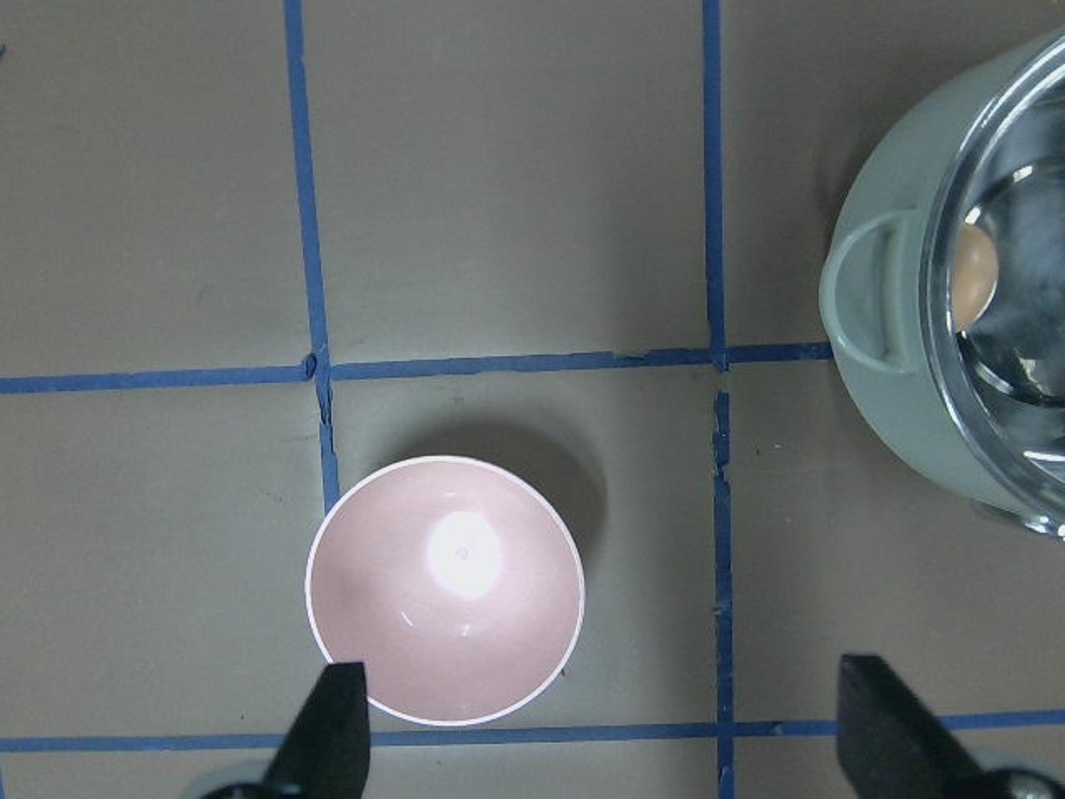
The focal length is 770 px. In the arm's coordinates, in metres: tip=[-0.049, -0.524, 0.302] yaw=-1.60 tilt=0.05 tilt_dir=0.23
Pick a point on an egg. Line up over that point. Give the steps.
Egg: at (974, 275)
Where the gripper would land: (569, 465)
Gap right in the image ~ 0.198 m
Gap up in the image ~ 0.101 m
Image right, in the arm's axes = (cos(yaw), sin(yaw)) = (cos(-1.60), sin(-1.60)) = (-0.029, -1.000)
Image up, in the arm's axes = (-sin(yaw), cos(yaw)) = (1.000, -0.029)
Move = gap right * image right + gap up * image up = 0.198 * (-0.029, -1.000) + 0.101 * (1.000, -0.029) = (0.095, -0.201) m
Goal = tip + move = (-0.049, -0.524) + (0.095, -0.201) = (0.046, -0.725) m
Length of the move = sqrt(0.095**2 + (-0.201)**2) = 0.222 m
Lined up before the move (within 0.02 m)? 0.222 >= 0.02, so no
